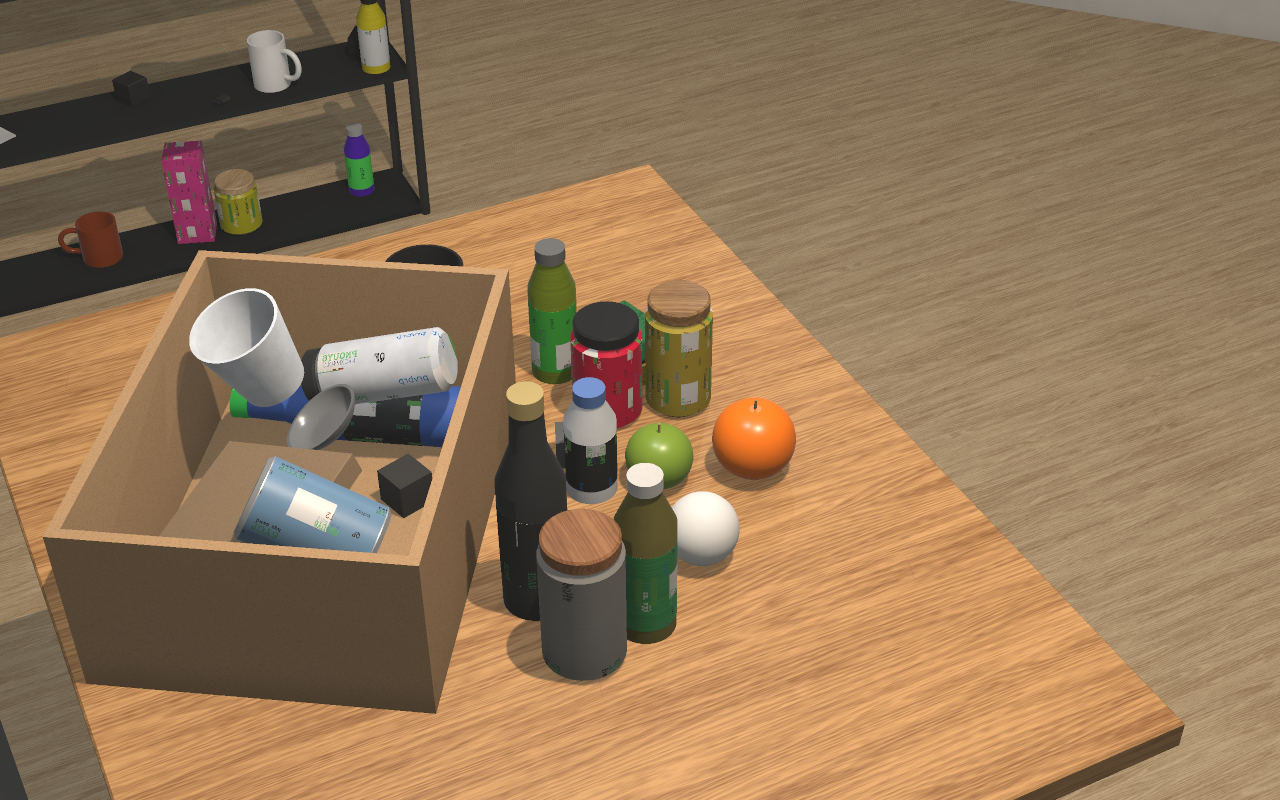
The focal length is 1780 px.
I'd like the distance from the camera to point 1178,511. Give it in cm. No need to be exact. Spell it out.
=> two hundred seventy-four centimetres
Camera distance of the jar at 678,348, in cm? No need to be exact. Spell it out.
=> one hundred seventy-one centimetres
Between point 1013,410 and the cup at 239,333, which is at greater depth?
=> point 1013,410
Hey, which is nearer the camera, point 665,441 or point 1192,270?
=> point 665,441
